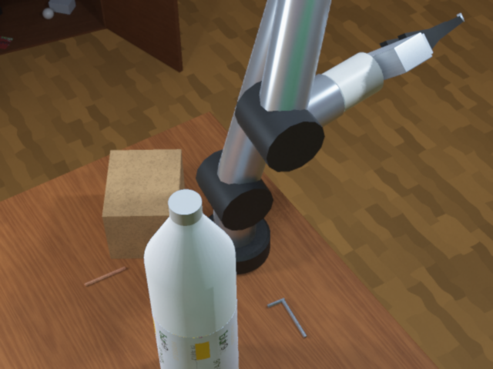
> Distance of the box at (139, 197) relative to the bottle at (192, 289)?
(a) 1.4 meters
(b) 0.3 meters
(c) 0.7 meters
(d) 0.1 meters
(b) 0.3 meters
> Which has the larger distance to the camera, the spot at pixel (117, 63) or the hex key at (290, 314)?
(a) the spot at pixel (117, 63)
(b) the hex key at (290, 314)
(a) the spot at pixel (117, 63)
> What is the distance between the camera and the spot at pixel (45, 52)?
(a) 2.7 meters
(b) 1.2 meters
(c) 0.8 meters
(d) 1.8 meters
(a) 2.7 meters
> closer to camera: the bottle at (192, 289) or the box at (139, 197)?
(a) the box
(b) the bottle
(b) the bottle
